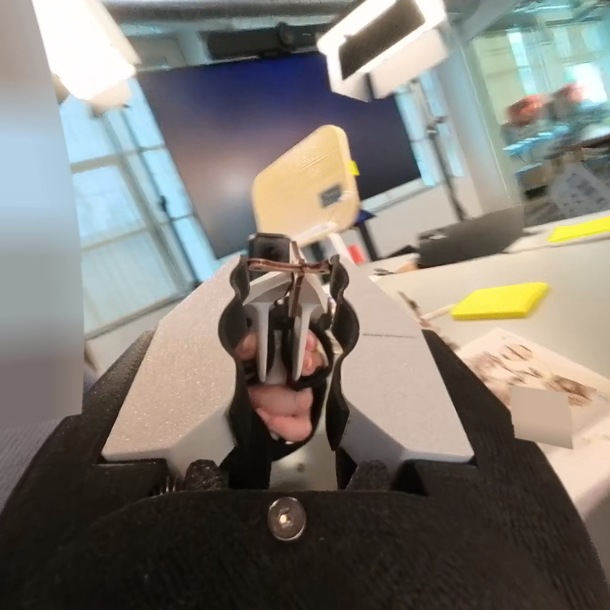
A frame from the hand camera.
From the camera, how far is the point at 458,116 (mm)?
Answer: 4833 mm or so.
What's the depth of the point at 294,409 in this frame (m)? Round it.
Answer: It's about 0.23 m away.
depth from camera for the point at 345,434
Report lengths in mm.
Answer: Approximately 74 mm.
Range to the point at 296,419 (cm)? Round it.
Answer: The camera is 23 cm from the point at 296,419.
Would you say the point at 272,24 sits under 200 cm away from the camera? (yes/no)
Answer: no
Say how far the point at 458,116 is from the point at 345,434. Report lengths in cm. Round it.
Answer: Just about 597 cm.
